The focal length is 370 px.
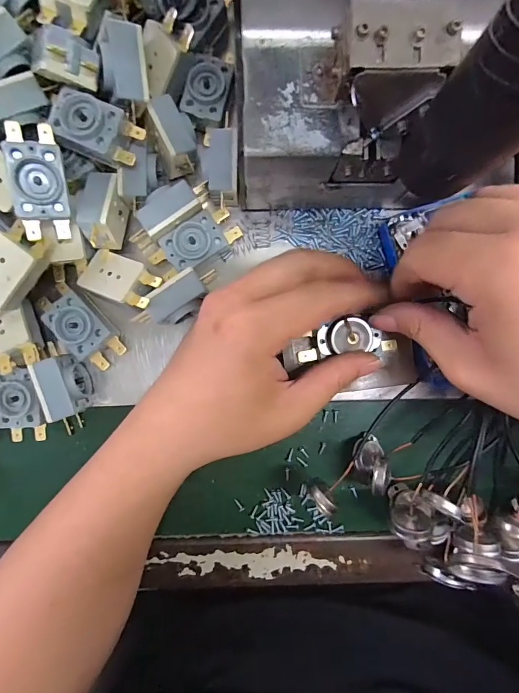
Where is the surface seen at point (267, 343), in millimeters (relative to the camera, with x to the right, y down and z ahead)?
(4, -1, 169)

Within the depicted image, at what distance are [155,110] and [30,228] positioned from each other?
98 millimetres

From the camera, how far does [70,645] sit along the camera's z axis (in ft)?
0.71

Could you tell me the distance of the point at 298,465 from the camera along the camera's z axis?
0.884 ft

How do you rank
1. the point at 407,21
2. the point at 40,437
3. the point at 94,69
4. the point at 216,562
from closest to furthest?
the point at 407,21, the point at 94,69, the point at 40,437, the point at 216,562

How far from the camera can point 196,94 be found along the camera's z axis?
0.735 ft

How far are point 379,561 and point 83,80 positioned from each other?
0.36 meters

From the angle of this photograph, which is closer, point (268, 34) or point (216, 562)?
point (268, 34)

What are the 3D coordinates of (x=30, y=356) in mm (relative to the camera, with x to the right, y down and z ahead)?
(-136, 6, 217)

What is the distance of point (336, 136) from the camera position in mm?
165

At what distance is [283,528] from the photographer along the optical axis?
270 mm

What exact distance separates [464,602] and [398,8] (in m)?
0.34

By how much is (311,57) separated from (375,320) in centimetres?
12.6

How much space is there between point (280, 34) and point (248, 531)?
0.973 feet

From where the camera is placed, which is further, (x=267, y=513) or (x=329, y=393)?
(x=267, y=513)

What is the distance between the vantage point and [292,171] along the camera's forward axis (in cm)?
18.4

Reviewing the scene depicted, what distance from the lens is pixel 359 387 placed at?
0.22 metres

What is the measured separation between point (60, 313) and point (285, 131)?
0.530 ft

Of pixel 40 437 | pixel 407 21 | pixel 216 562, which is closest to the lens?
pixel 407 21

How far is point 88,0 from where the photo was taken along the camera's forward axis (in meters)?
0.19

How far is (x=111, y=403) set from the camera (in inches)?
9.65

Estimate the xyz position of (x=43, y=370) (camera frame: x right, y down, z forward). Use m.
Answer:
(-0.127, 0.014, 0.215)

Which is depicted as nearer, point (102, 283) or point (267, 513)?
point (102, 283)
